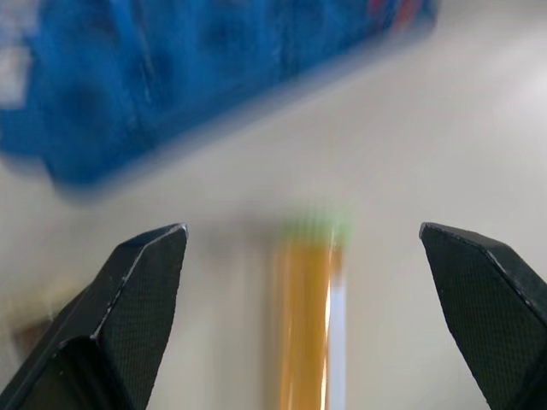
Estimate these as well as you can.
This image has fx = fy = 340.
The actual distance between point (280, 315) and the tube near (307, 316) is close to 0.02 metres.
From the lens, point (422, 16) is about 0.21 metres away.
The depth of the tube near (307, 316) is 0.15 metres.
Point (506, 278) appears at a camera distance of 0.06 metres.
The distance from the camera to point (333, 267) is 0.15 metres.
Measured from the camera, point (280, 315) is 0.17 metres away.
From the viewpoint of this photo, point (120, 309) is 0.06 metres away.
